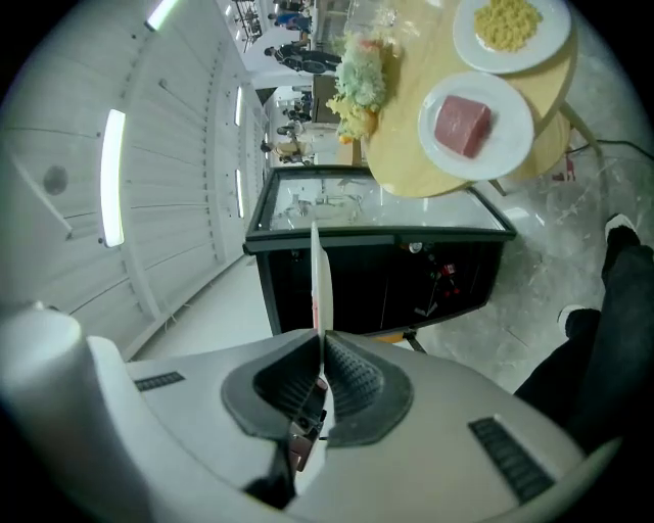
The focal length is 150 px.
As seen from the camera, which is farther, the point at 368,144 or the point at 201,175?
the point at 201,175

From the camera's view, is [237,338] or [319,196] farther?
[237,338]

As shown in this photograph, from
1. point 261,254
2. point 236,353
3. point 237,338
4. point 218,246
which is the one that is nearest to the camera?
point 236,353

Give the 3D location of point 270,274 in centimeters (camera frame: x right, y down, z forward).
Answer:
(-15.1, 4.4, 40.5)

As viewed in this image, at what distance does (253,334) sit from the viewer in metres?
1.46

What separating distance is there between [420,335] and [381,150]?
145.9 centimetres

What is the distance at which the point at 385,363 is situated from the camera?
0.203 ft

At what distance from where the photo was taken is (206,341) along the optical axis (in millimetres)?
1272

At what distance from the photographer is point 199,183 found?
7.328 feet

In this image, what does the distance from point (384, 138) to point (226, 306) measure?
7.874 ft

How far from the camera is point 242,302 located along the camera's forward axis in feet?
6.57

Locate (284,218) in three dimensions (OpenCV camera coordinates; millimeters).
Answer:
(-102, -99, 371)

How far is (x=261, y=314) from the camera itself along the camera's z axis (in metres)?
1.80

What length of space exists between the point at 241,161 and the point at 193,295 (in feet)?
12.01

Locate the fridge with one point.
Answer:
(378, 267)

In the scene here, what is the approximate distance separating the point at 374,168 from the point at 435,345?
4.393 ft

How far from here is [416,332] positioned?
1.23 metres

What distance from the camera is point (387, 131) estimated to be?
0.949 feet
